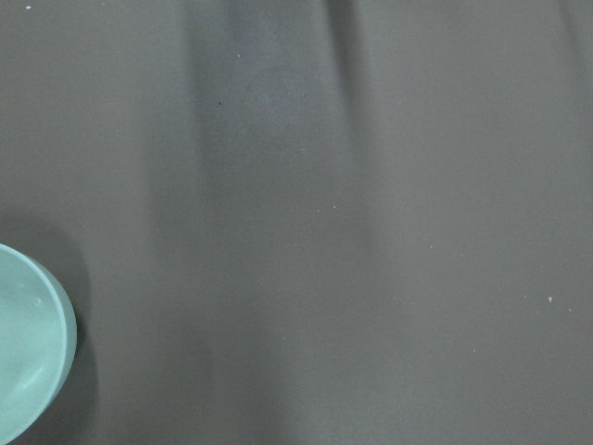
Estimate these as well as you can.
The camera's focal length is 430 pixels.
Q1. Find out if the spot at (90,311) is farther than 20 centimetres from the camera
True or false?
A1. true

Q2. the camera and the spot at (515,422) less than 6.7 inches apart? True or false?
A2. false

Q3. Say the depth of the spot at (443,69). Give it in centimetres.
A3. around 35.7 centimetres

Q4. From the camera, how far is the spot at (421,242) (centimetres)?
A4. around 33.8 centimetres

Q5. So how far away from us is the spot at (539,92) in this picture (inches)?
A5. around 14.0 inches

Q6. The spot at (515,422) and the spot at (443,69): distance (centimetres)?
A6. around 28.4 centimetres

